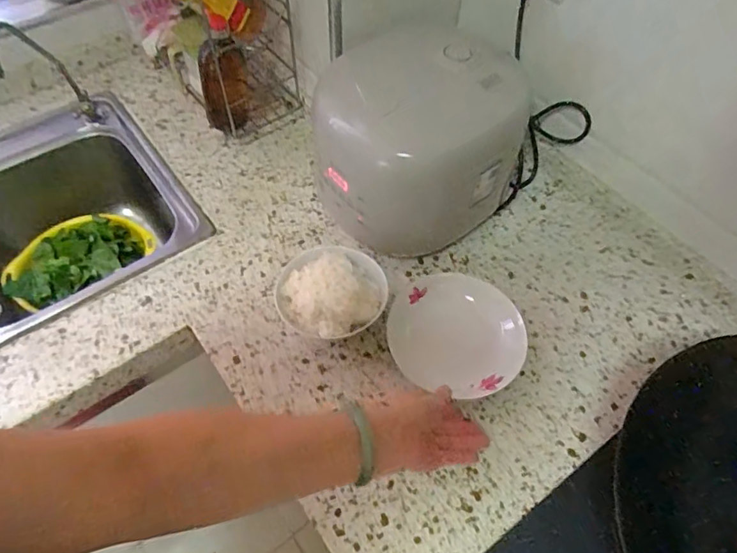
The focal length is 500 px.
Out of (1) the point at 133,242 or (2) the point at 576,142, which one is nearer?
(2) the point at 576,142

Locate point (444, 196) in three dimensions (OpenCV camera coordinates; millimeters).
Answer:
(98, -103, 647)

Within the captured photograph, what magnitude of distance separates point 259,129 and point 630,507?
732mm

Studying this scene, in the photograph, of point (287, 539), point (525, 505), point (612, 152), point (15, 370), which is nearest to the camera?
point (525, 505)

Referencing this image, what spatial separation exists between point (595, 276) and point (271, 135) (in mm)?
558

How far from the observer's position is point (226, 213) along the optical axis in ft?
2.485

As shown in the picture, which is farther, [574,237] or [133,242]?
[133,242]

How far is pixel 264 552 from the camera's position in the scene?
1.189 m

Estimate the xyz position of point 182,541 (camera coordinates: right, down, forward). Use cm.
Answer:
(-44.4, 63.4, 120.8)

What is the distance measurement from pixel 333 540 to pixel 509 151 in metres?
0.489

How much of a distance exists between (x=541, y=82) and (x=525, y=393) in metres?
0.442

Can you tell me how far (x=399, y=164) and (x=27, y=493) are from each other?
1.558 ft

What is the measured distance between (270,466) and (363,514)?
202 millimetres

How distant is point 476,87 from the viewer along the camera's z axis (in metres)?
0.614

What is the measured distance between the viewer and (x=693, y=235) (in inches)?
26.87

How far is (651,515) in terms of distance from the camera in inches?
18.80

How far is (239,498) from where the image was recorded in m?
0.371

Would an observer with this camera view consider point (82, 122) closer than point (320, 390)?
No

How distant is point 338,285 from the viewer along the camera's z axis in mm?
593

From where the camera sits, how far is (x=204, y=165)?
2.674 feet

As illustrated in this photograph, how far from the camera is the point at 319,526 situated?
0.532m

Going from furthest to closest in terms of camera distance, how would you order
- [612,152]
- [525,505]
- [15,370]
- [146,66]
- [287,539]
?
[287,539] → [146,66] → [612,152] → [15,370] → [525,505]

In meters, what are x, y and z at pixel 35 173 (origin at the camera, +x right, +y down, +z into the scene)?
(-0.566, -0.175, 0.857)
